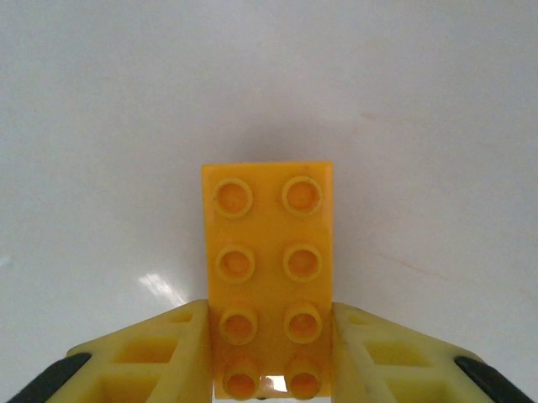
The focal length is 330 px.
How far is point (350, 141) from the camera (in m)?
0.104
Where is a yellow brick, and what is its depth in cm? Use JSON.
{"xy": [267, 210], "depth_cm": 8.1}
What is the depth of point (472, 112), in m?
0.103
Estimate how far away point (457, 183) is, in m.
0.106
